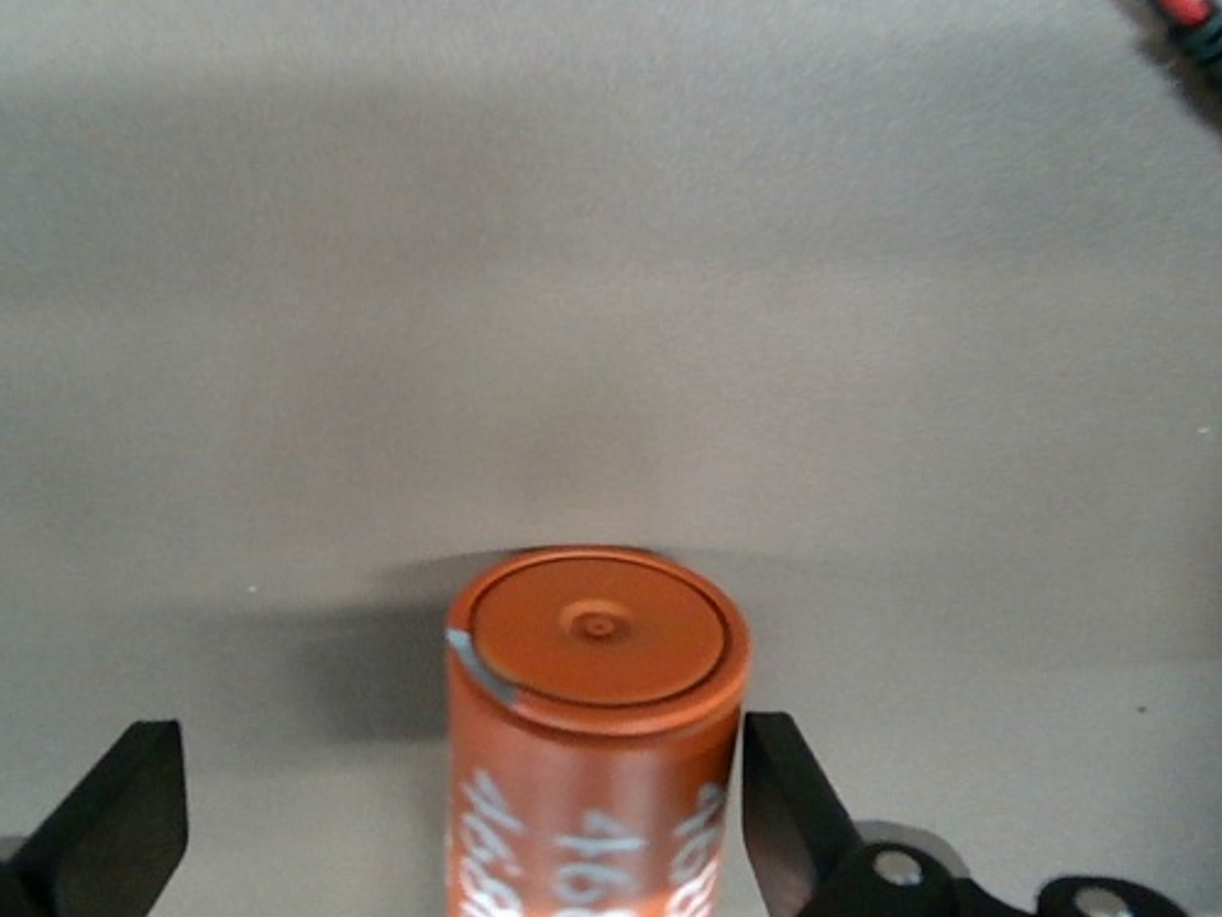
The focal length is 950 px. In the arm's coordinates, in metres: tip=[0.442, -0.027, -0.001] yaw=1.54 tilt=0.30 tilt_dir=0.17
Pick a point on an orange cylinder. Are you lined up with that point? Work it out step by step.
Orange cylinder: at (592, 773)
Spot straight below the gripper: (468, 738)
Error right in the image ≈ 0.018 m
Error up in the image ≈ 0.021 m (measured parallel to the ground, though from here the point appears below the landing spot)
Image right, in the arm's axes = (cos(yaw), sin(yaw)) = (cos(1.54), sin(1.54)) = (0.031, 1.000)
Image up, in the arm's axes = (-sin(yaw), cos(yaw)) = (-1.000, 0.031)
Move = error right × image right + error up × image up = 0.018 × (0.031, 1.000) + 0.021 × (-1.000, 0.031) = (-0.020, 0.019) m
Goal = tip + move = (0.442, -0.027) + (-0.020, 0.019) = (0.422, -0.008) m
Length of the move = √((-0.020)² + 0.019²) = 0.028 m
Lined up (within 0.02 m)? 0.028 ≥ 0.02, so no
